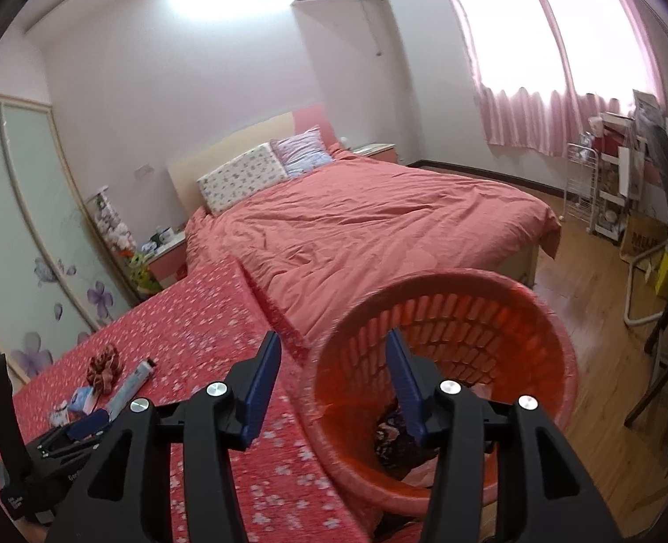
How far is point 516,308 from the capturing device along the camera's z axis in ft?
0.832

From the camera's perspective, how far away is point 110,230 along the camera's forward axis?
5.387 feet

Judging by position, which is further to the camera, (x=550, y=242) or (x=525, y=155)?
(x=525, y=155)

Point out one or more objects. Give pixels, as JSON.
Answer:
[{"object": "slatted orange plastic basket", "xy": [445, 370]}]

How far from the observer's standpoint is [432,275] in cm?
32.0

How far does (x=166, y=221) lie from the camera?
2025 millimetres

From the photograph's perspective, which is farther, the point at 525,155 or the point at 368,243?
the point at 525,155

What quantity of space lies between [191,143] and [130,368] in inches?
85.39

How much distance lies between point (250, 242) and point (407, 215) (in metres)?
0.735

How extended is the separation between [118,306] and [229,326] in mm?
2146

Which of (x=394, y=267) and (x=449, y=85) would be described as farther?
(x=449, y=85)

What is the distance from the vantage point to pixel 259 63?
1.823 metres

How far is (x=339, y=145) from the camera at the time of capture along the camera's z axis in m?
2.302

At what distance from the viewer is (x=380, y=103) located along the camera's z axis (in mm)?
2475

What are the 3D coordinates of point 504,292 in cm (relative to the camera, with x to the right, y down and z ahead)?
(19.4, 2.5, 26.7)

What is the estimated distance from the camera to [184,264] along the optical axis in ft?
6.226

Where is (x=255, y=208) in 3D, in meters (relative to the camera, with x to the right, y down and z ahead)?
(-0.525, -0.419, 1.729)

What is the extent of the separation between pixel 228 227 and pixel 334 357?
1480mm
